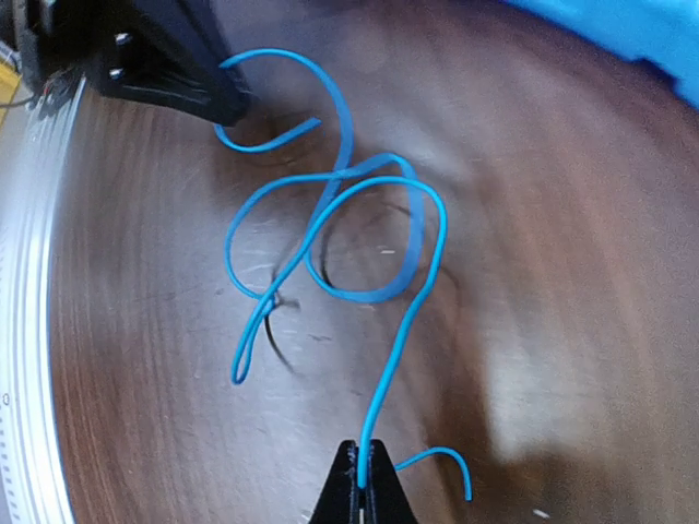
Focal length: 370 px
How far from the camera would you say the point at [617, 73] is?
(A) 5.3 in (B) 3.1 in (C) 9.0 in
(A)
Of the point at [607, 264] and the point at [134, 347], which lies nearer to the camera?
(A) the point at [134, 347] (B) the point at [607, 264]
(B)
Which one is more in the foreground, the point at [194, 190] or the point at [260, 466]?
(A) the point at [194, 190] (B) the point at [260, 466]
(B)
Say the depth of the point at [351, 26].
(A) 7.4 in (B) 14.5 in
(A)
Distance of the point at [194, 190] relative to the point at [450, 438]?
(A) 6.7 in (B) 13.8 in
(A)
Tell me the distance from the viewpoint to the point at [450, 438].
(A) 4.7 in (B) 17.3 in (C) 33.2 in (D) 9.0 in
(A)
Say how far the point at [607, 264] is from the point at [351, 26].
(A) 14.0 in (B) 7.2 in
(B)
